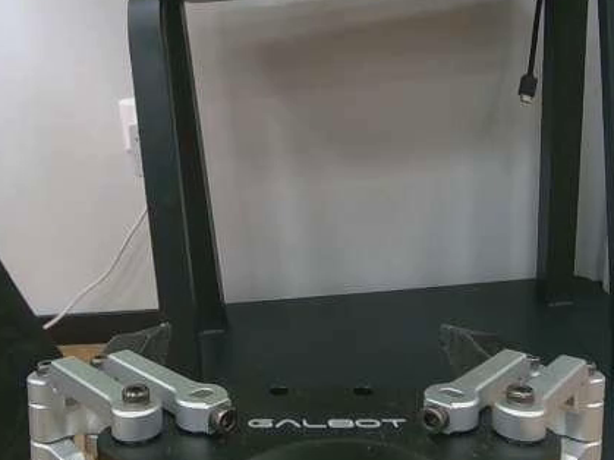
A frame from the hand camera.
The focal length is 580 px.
Input: Can you tell how far pixel [94, 238] is from the camera? In millimetres, please. Digits only.
Output: 987
Input: How far is pixel [46, 254] from where the picture was taken? In millimetres, please. Digits only.
Output: 999
Input: From this vantage point, how far off is pixel [263, 34]? In millimetres, please. Digits only.
Output: 867
